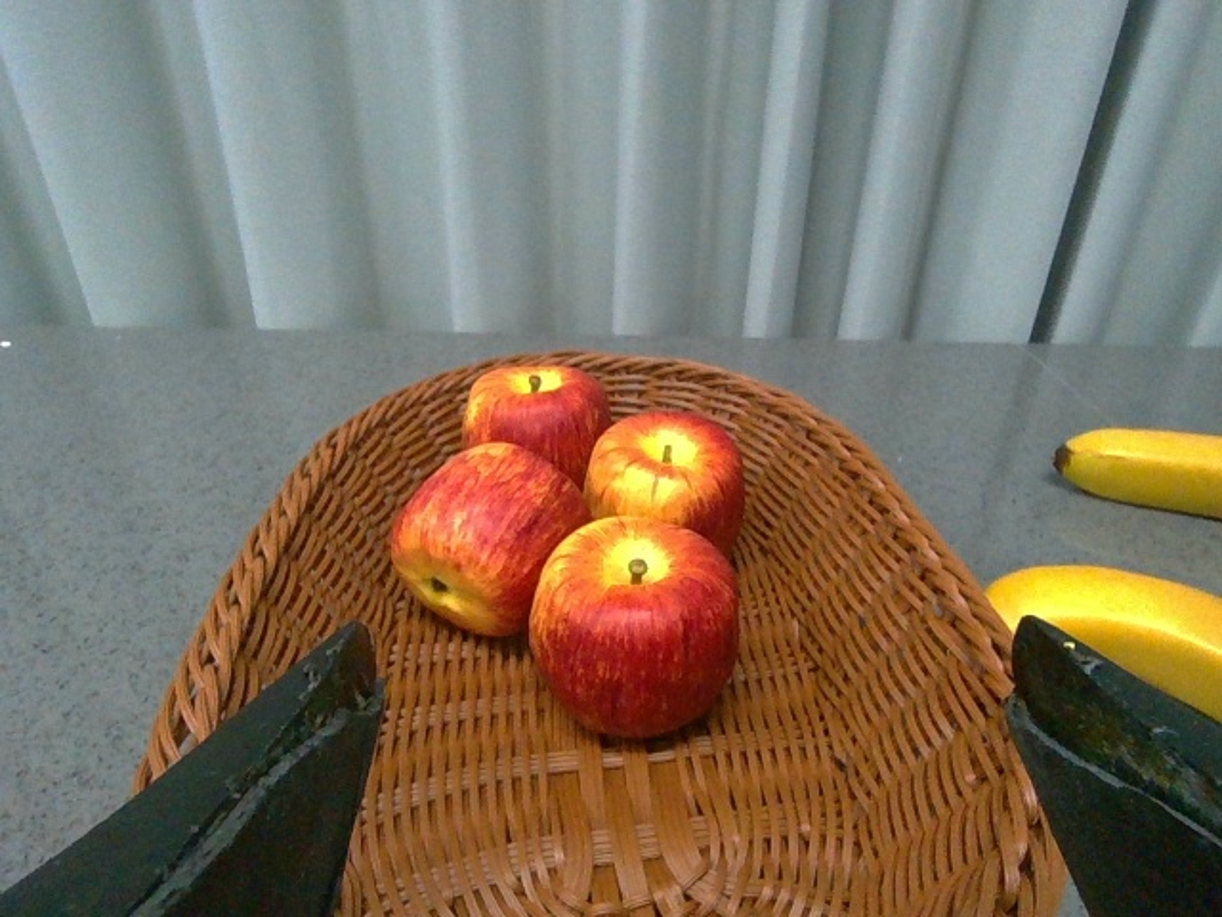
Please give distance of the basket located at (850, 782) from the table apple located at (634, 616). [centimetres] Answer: 8.9 cm
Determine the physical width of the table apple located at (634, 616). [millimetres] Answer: I'd say 66 mm.
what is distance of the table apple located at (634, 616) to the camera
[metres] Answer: Maybe 0.226 m.
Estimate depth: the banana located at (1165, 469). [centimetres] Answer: Somewhere near 39.4 cm.
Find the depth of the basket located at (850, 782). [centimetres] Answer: It's roughly 23.9 cm from the lens.
